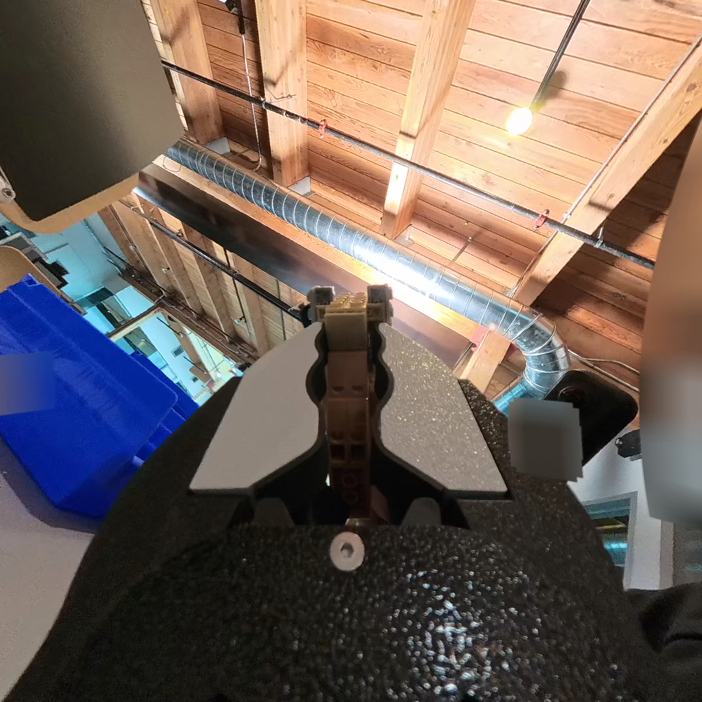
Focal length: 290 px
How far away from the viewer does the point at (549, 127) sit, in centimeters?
about 184.6 centimeters
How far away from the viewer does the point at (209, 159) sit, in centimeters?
about 275.4 centimeters
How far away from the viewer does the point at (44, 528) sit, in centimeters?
about 18.0 centimeters
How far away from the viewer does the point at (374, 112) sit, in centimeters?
about 238.2 centimeters
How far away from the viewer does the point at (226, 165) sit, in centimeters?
about 270.5 centimeters
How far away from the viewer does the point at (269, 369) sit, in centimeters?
about 9.7 centimeters
